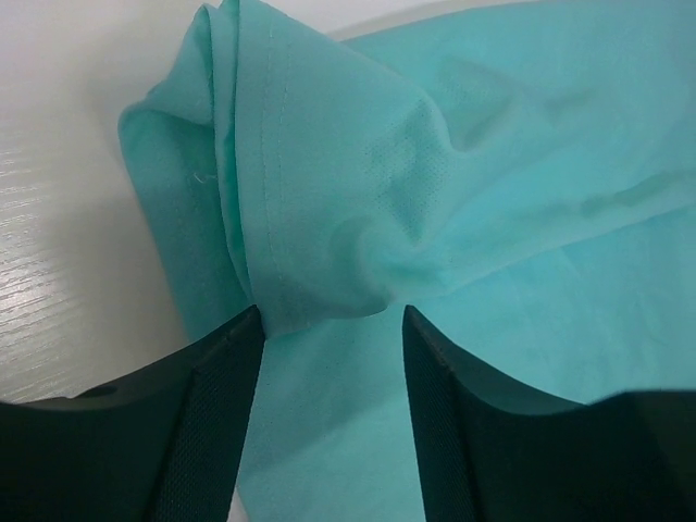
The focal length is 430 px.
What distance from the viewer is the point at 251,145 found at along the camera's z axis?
5.26 inches

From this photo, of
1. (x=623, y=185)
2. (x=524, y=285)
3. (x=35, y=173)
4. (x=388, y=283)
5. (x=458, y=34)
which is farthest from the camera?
(x=623, y=185)

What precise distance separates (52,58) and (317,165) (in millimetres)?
83

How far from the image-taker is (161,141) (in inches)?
5.36

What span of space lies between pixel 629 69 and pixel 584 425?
283 mm

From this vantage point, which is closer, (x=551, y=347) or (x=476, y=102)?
(x=476, y=102)

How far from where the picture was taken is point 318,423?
17.7 centimetres

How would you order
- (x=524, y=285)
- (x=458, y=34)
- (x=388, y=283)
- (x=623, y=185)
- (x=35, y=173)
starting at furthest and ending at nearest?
1. (x=623, y=185)
2. (x=524, y=285)
3. (x=458, y=34)
4. (x=388, y=283)
5. (x=35, y=173)

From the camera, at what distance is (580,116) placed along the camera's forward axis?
231 mm

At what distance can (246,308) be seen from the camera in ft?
0.459

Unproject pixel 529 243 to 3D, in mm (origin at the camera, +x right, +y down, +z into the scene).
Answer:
(96, -12, 226)

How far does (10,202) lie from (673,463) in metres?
0.156

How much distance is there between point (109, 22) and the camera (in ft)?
0.426

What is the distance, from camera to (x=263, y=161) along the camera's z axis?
0.136 meters

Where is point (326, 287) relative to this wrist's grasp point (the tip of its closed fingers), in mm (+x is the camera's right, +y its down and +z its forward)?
(-1, -9, 3)

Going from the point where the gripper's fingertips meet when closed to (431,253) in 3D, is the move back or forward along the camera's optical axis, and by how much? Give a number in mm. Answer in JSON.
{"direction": "forward", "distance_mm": 31}

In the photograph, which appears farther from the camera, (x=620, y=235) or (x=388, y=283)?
(x=620, y=235)

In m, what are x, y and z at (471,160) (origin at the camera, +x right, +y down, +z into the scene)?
(0.049, -0.041, 0.168)

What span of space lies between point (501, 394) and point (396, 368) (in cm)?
12.1

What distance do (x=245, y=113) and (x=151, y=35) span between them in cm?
4.2

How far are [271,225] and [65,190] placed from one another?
0.205ft

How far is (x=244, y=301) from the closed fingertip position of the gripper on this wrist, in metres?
0.032

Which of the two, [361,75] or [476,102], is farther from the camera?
[476,102]

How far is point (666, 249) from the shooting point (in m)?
0.292

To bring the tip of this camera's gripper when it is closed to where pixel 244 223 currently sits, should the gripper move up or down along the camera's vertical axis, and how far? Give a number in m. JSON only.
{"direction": "up", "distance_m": 0.030}

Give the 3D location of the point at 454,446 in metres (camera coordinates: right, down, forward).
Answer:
(0.019, 0.033, 0.078)

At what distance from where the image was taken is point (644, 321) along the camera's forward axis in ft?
0.946
